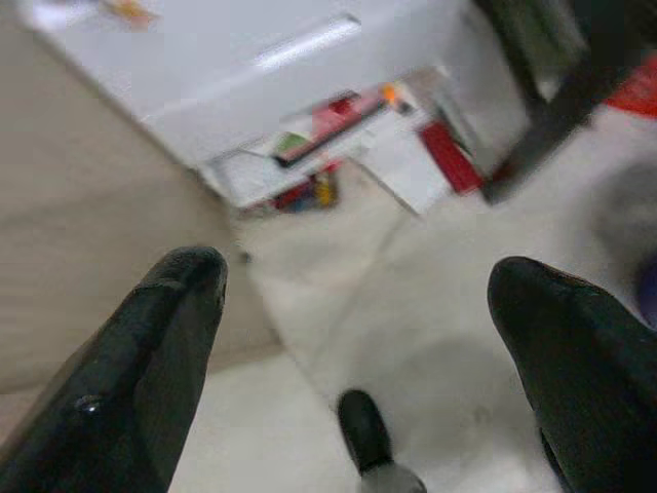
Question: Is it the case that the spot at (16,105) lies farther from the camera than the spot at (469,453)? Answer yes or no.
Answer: No

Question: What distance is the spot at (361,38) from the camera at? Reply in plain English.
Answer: 48.4 centimeters from the camera.

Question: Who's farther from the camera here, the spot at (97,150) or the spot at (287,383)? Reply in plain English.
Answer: That would be the spot at (287,383).

